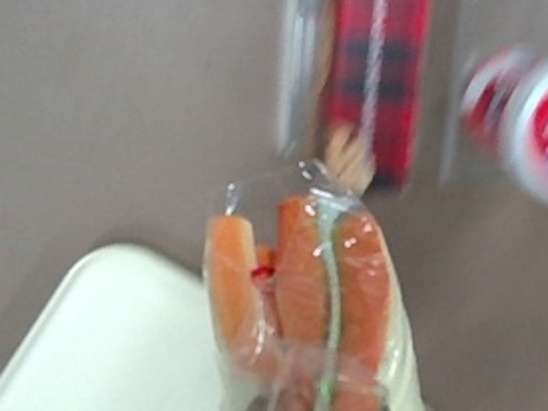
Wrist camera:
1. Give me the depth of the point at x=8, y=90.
45 cm
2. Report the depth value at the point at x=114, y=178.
47 cm
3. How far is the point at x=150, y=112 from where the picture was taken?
46 cm
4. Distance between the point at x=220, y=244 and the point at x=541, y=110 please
16 cm
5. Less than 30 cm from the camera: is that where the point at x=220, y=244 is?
Yes
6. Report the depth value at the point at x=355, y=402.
14 cm
